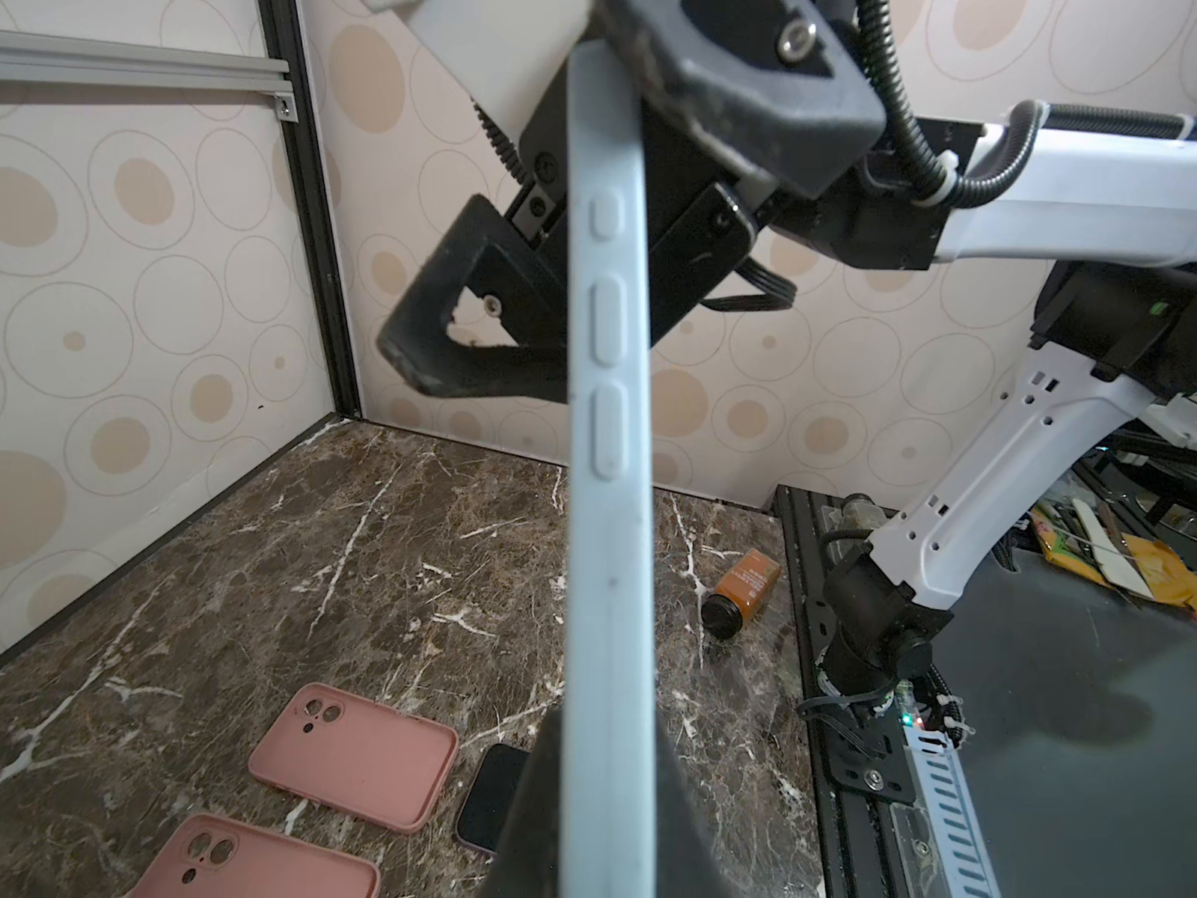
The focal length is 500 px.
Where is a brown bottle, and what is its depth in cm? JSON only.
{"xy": [748, 581], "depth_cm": 54.5}
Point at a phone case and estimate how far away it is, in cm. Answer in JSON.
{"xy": [349, 753], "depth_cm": 40.7}
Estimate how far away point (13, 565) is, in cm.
47.3
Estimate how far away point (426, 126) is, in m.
0.641
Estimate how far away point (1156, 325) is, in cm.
28.8
